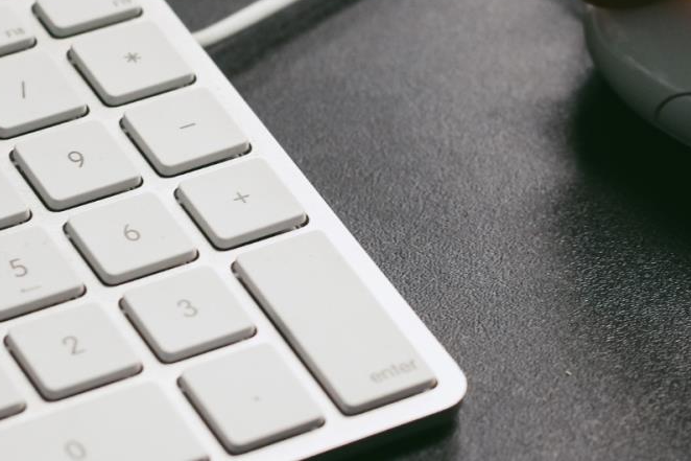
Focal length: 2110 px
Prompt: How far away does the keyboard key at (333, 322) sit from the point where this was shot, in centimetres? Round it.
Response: 35 cm

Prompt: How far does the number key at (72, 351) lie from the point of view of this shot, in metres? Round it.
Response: 0.34 m

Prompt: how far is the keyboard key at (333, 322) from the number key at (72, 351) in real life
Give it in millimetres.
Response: 42 mm

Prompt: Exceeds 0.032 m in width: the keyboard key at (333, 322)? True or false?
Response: false

